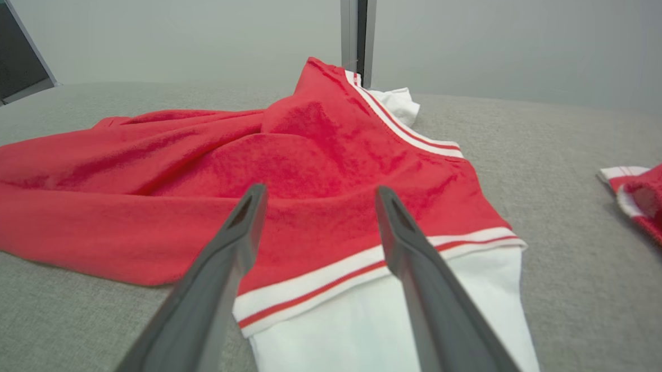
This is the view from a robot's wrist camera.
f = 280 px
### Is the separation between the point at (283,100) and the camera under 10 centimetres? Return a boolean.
false

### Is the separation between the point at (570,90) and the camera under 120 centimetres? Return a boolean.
true

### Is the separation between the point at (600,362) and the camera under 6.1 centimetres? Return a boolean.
false

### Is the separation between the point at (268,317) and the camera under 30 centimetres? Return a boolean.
true

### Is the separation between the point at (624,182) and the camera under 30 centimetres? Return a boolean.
true

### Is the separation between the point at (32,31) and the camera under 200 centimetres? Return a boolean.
true

